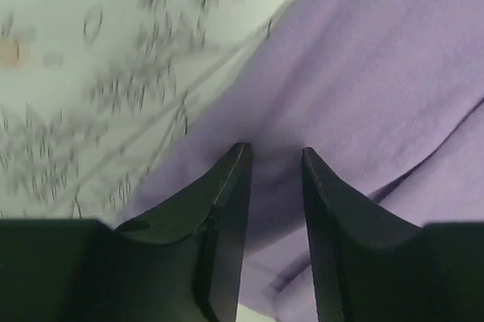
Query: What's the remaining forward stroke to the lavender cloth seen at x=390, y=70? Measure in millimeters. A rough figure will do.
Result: 21
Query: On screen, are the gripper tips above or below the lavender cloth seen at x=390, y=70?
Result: below
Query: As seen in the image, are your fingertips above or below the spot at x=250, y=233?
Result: above
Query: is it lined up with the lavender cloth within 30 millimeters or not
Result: no
